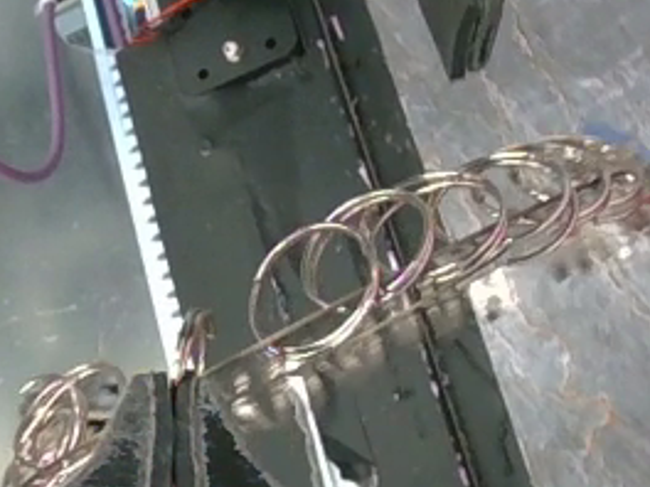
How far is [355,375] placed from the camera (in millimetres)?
512

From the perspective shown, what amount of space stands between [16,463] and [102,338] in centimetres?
8.1

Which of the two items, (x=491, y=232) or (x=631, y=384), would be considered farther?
(x=491, y=232)

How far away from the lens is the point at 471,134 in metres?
0.526

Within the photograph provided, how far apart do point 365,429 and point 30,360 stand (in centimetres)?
19.3

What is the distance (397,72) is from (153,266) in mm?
161

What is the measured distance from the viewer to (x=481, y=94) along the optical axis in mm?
530

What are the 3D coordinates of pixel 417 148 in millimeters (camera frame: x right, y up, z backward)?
(43, 46, -534)

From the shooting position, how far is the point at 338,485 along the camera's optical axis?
49.8 centimetres

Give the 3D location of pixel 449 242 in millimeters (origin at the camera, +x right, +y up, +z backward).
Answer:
(57, 0, -516)

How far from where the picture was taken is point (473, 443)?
49.4 cm

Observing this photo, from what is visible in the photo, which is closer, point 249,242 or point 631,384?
point 631,384

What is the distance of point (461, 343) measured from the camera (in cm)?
50.6

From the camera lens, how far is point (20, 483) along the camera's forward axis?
551mm

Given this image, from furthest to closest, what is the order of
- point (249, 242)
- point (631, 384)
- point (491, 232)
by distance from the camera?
point (249, 242) > point (491, 232) > point (631, 384)

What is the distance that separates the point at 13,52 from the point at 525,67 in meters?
0.301

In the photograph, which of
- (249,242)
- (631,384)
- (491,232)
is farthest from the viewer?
(249,242)

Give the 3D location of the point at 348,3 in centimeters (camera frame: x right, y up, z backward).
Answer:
(1.0, 12.5, -56.5)

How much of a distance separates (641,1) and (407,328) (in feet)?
0.612

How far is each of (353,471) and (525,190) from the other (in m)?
0.154

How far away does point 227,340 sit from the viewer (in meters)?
0.534

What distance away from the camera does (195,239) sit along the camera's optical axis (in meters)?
0.553
